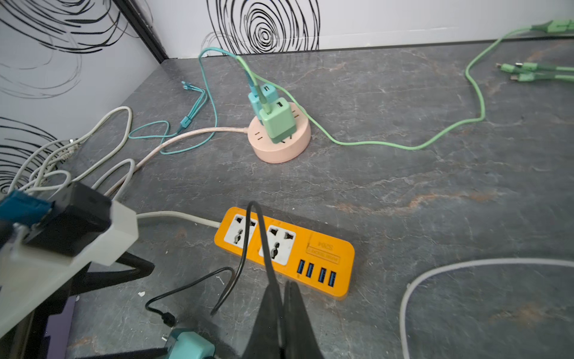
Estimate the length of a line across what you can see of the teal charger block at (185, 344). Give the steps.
True span ~ 4.1 cm
Opposite edges: (167, 344), (212, 344)
Span in pixels = 212 - 167 = 45 px
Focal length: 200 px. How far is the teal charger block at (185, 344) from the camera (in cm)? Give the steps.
Depth = focal length * true span / span in pixels = 200 * 4.1 / 45 = 18.2 cm
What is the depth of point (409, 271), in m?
0.200
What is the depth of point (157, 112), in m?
0.513
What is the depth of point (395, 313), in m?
0.187
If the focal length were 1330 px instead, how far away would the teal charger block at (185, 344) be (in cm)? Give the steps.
Depth = focal length * true span / span in pixels = 1330 * 4.1 / 45 = 121.2 cm
